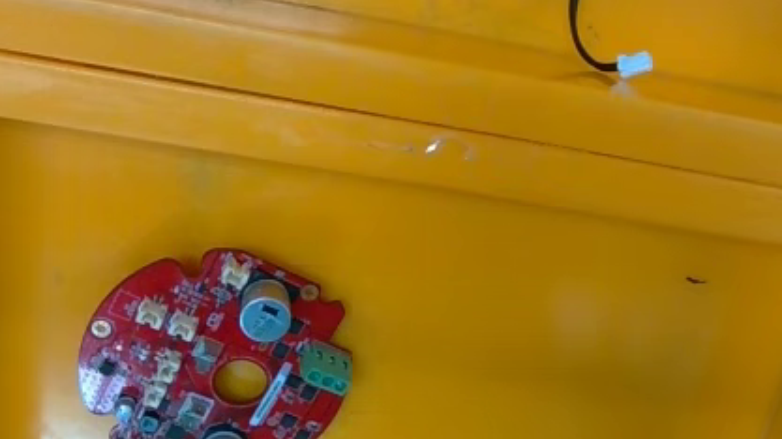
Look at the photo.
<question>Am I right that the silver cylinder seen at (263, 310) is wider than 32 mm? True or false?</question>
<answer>false</answer>
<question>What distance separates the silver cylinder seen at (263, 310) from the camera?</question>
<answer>23.3 cm</answer>
